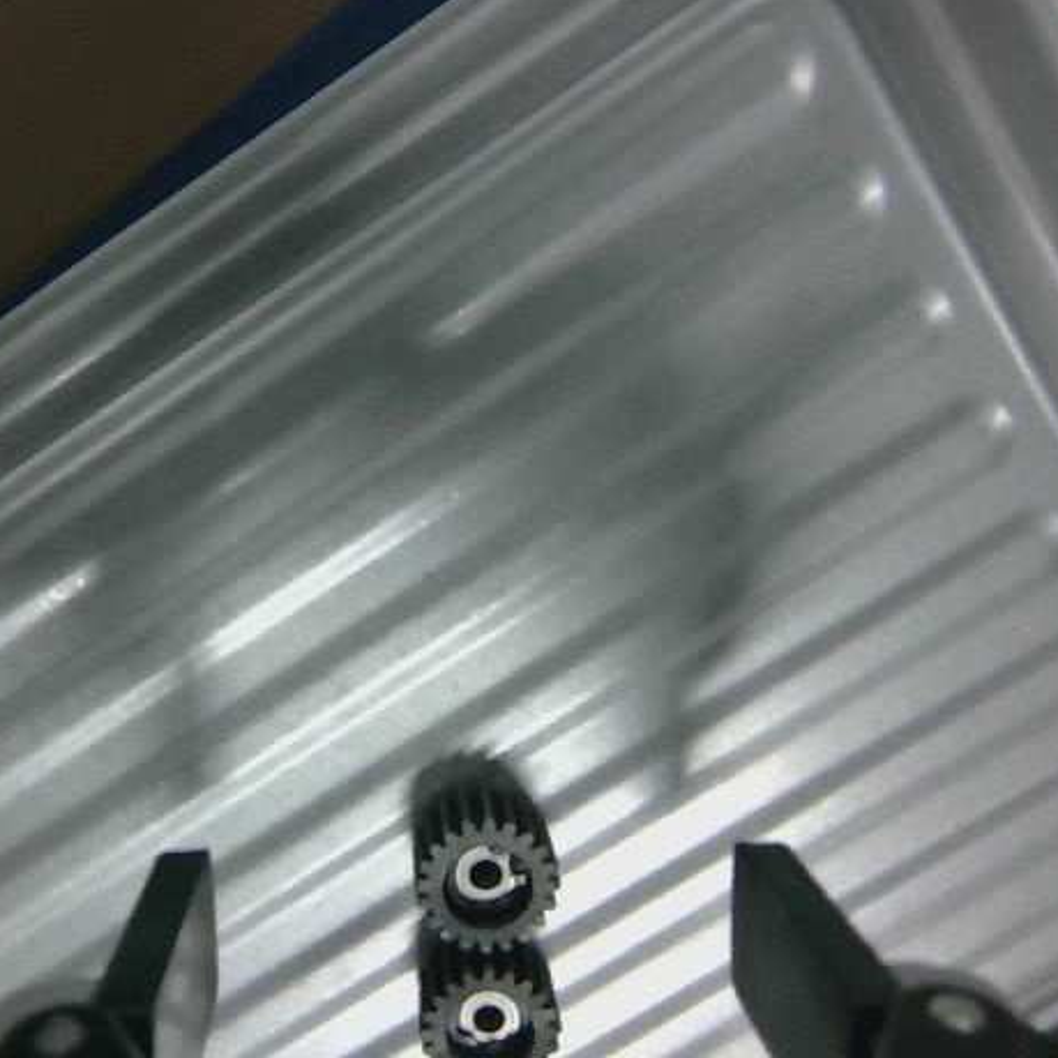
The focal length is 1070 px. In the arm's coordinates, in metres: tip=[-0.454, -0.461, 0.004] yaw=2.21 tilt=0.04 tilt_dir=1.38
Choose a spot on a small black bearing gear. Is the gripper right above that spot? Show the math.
Small black bearing gear: at (485, 851)
Going straight down, the gripper lands at: (467, 885)
Offset right in the image: about 0.003 m
Offset up in the image: about 0.005 m
Image right, in the arm's axes = (cos(yaw), sin(yaw)) = (cos(2.21), sin(2.21)) = (-0.597, 0.803)
Image up, in the arm's axes = (-sin(yaw), cos(yaw)) = (-0.803, -0.597)
Move = offset right * image right + offset up * image up = 0.003 * (-0.597, 0.803) + 0.005 * (-0.803, -0.597) = (-0.006, -0.001) m
Goal = tip + move = (-0.454, -0.461) + (-0.006, -0.001) = (-0.460, -0.462) m
Distance to move = sqrt((-0.006)^2 + (-0.001)^2) = 0.006 m
Lined up (within 0.02 m)? 0.006 < 0.02, so yes
